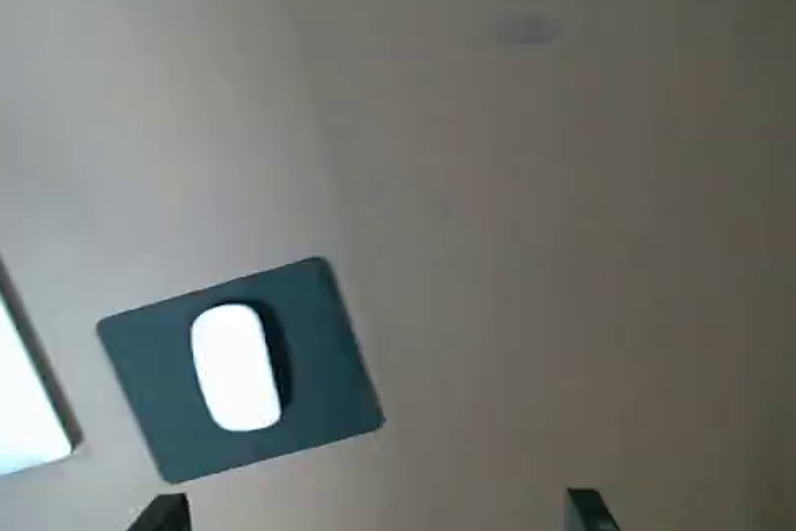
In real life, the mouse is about 0.11 m long.
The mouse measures 0.06 m across.
